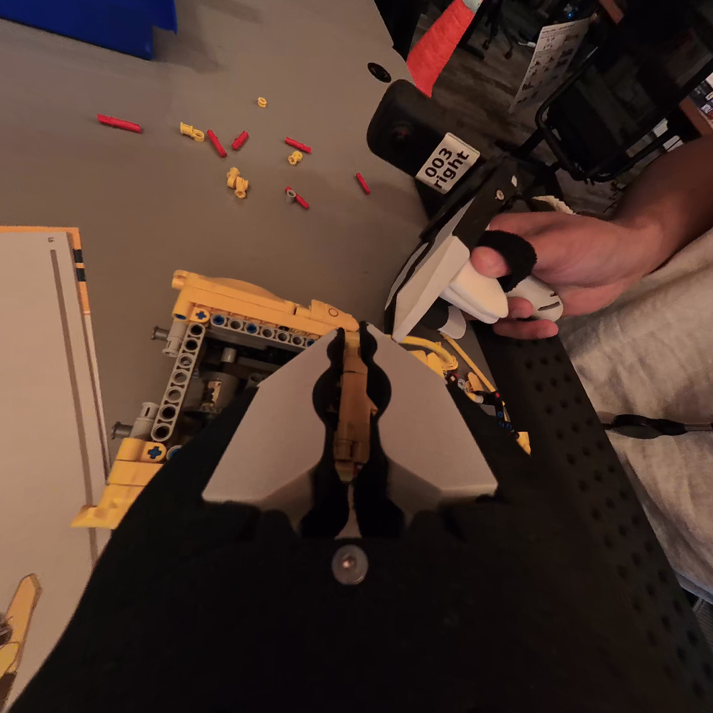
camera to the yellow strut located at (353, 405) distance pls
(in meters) 0.145m
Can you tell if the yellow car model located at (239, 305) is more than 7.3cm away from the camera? yes
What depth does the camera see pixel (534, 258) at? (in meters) 0.171m
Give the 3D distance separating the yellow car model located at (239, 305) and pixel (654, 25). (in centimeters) 226.1cm
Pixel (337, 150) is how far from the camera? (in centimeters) 30.3cm
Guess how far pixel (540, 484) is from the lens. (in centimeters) 6.7cm
